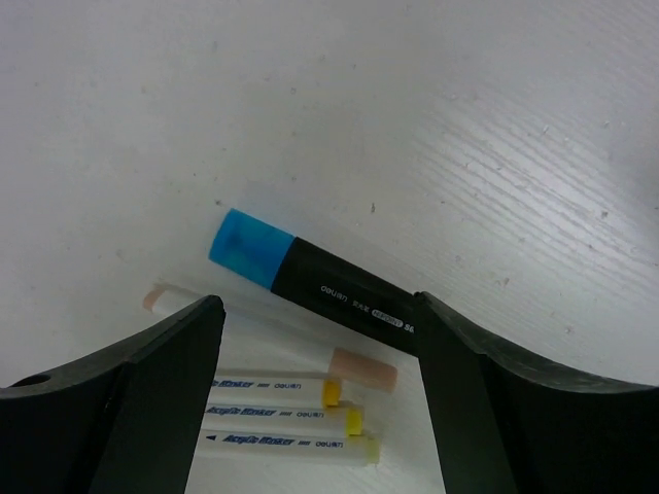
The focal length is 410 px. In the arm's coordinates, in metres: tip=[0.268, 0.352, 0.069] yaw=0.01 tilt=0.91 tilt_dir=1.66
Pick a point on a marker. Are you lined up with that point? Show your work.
Marker: pixel (333, 422)
Spot straight below the gripper: (325, 297)
Offset right in the image ≈ 0.001 m
Offset up in the image ≈ -0.058 m
Image right, in the arm's axes = (cos(yaw), sin(yaw)) = (cos(0.01), sin(0.01)) = (1.000, 0.010)
Image up, in the arm's axes = (-sin(yaw), cos(yaw)) = (-0.010, 1.000)
Move = offset right × image right + offset up × image up = 0.001 × (1.000, 0.010) + (-0.058) × (-0.010, 1.000) = (0.002, -0.058) m
New position = tip + move = (0.268, 0.352) + (0.002, -0.058) = (0.270, 0.294) m
Distance to move = √(0.002² + (-0.058)²) = 0.058 m
Lined up (within 0.02 m)? 0.058 ≥ 0.02, so no
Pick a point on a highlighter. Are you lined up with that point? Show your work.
Highlighter: pixel (275, 259)
Spot straight below the gripper: (325, 297)
Offset right in the image ≈ -0.021 m
Offset up in the image ≈ 0.016 m
Image right, in the arm's axes = (cos(yaw), sin(yaw)) = (cos(0.01), sin(0.01)) = (1.000, 0.010)
Image up, in the arm's axes = (-sin(yaw), cos(yaw)) = (-0.010, 1.000)
Move = offset right × image right + offset up × image up = -0.021 × (1.000, 0.010) + 0.016 × (-0.010, 1.000) = (-0.021, 0.016) m
New position = tip + move = (0.268, 0.352) + (-0.021, 0.016) = (0.247, 0.368) m
Distance to move = √((-0.021)² + 0.016²) = 0.026 m
Lined up (within 0.02 m)? 0.026 ≥ 0.02, so no
